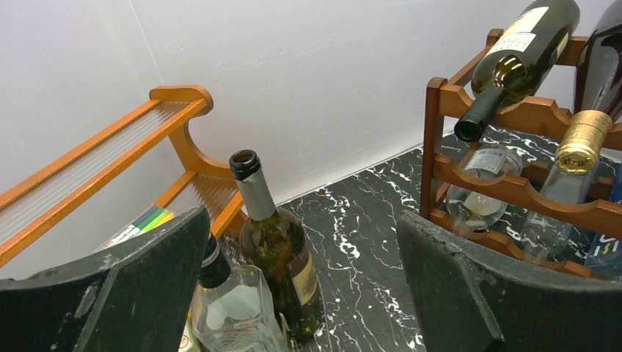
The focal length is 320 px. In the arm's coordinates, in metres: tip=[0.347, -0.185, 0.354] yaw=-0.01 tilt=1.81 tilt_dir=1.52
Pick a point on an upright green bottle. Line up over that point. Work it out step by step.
Upright green bottle: pixel (275, 248)
Where the gripper would land: below the picture
Offset right in the picture: about -0.053 m
Offset up in the picture: about 0.116 m
Picture right, in the arm's axes = (cos(yaw), sin(yaw)) = (cos(-0.01), sin(-0.01)) = (1.000, -0.010)
Picture up, in the arm's axes = (-sin(yaw), cos(yaw)) = (0.010, 1.000)
Move = offset right * picture right + offset up * picture up = -0.053 * (1.000, -0.010) + 0.116 * (0.010, 1.000) = (-0.052, 0.117) m
Goal = tip + move = (0.347, -0.185) + (-0.052, 0.117) = (0.295, -0.068) m
Length of the move = sqrt((-0.052)^2 + 0.117^2) = 0.128 m
Lined up already (within 0.02 m)? 0.128 >= 0.02, so no
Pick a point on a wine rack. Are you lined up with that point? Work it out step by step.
Wine rack: pixel (513, 191)
Where the gripper would land: below the picture
Offset right in the picture: about 0.242 m
Offset up in the picture: about 0.203 m
Picture right, in the arm's axes = (cos(yaw), sin(yaw)) = (cos(-0.01), sin(-0.01)) = (1.000, -0.010)
Picture up, in the arm's axes = (-sin(yaw), cos(yaw)) = (0.010, 1.000)
Move = offset right * picture right + offset up * picture up = 0.242 * (1.000, -0.010) + 0.203 * (0.010, 1.000) = (0.244, 0.201) m
Goal = tip + move = (0.347, -0.185) + (0.244, 0.201) = (0.591, 0.016) m
Length of the move = sqrt(0.244^2 + 0.201^2) = 0.316 m
Lined up (within 0.02 m)? 0.316 >= 0.02, so no
